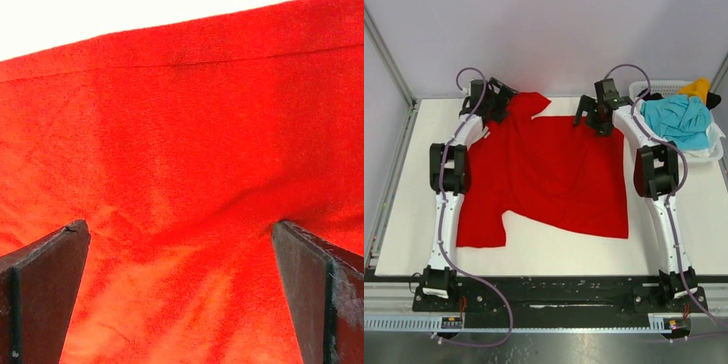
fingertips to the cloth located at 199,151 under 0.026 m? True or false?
false
